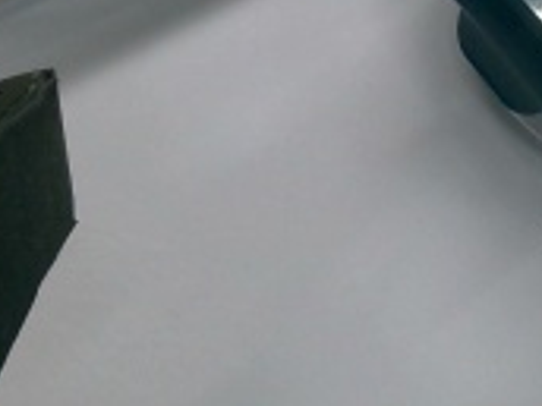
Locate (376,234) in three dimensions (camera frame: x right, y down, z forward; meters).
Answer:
(0.033, 0.010, 0.218)

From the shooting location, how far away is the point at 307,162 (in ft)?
0.74

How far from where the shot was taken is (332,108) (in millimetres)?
235

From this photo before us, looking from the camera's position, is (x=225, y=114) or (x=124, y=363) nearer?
(x=124, y=363)

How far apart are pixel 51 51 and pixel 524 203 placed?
0.556ft

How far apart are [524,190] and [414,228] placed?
41 millimetres

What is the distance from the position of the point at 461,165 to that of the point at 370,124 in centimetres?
3.3

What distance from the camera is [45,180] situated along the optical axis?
3.85 inches

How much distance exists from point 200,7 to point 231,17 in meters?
0.01

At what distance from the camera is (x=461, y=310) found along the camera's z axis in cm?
21.0

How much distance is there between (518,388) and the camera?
0.20 m

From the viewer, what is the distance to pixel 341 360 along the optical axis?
0.666 feet

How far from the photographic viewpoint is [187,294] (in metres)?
0.21

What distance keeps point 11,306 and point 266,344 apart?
0.12 meters

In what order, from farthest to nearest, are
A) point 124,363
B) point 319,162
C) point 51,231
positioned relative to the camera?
point 319,162 → point 124,363 → point 51,231

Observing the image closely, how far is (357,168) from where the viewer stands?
22.7 centimetres

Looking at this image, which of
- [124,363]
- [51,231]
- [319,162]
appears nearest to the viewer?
[51,231]

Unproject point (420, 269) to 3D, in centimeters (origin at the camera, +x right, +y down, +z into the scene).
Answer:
(4.6, 2.0, 21.5)

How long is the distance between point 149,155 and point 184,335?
0.195ft

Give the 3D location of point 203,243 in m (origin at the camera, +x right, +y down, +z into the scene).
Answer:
(-0.021, 0.012, 0.214)

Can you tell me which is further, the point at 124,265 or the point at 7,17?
the point at 7,17

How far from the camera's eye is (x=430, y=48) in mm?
247

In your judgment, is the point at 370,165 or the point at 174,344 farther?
the point at 370,165
